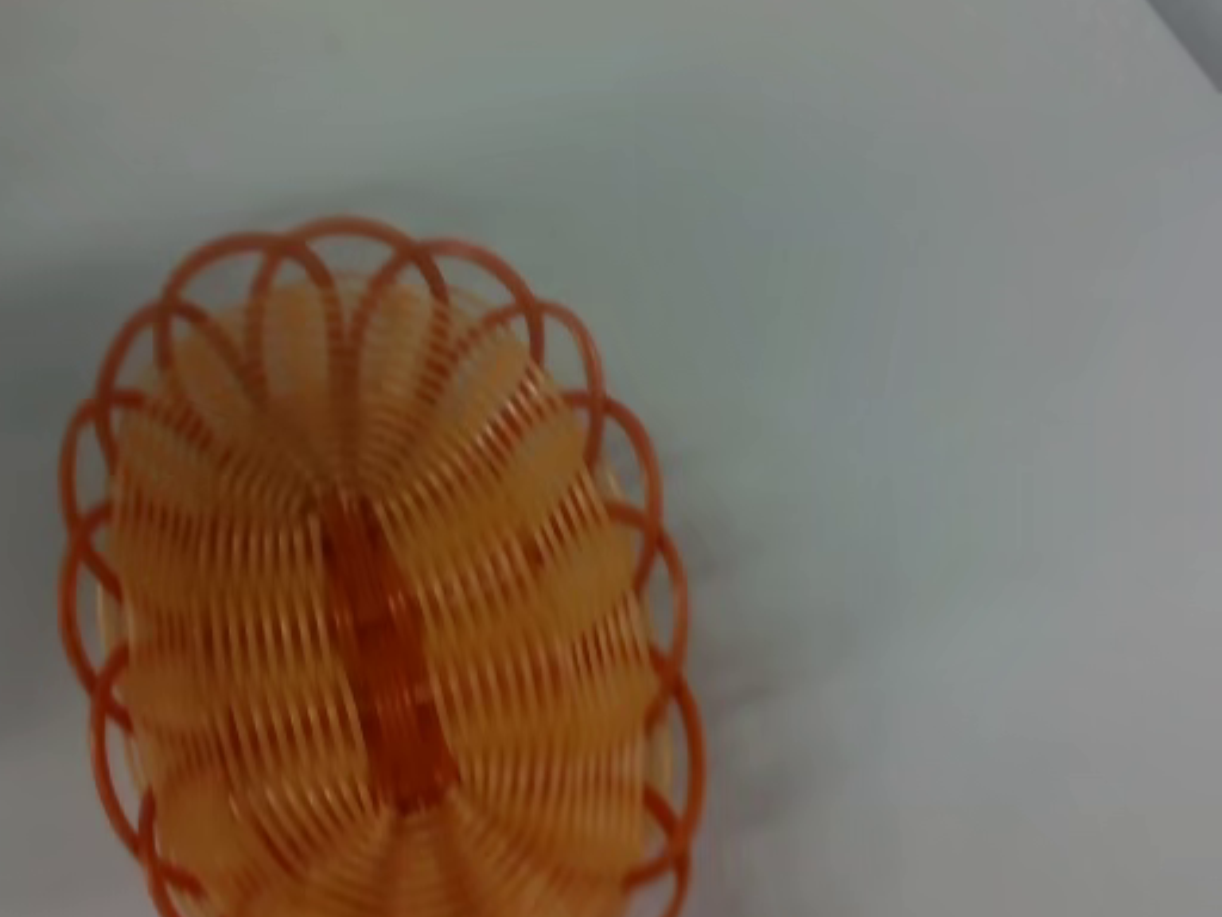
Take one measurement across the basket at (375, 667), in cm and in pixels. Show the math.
Actual size ≈ 13.7 cm
Edge pixels: (91, 706), (682, 571)
Size in pixels = √((682 − 91)² + (706 − 571)²) = 606 px
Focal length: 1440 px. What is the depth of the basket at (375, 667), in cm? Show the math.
Depth = focal length × actual size / size in pixels = 1440 × 13.7 / 606 = 32.6 cm
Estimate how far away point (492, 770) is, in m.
0.309
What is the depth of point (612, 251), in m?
0.385
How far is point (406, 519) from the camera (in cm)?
33.8
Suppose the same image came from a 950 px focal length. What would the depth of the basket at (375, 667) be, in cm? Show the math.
Depth = focal length × actual size / size in pixels = 950 × 13.7 / 606 = 21.5 cm
